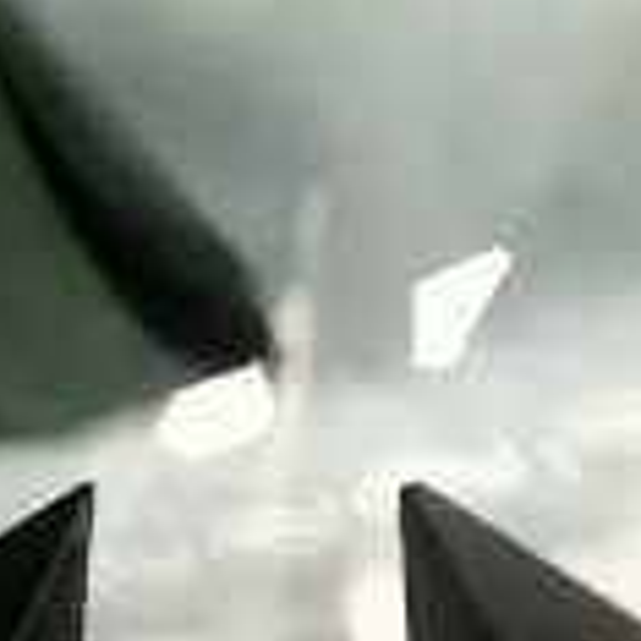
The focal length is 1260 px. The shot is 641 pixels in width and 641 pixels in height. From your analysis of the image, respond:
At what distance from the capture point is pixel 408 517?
18.8cm

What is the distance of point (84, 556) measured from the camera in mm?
183

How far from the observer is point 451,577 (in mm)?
166

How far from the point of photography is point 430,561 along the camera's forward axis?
0.578ft

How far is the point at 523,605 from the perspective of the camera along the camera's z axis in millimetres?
150

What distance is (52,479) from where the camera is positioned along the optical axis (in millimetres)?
290
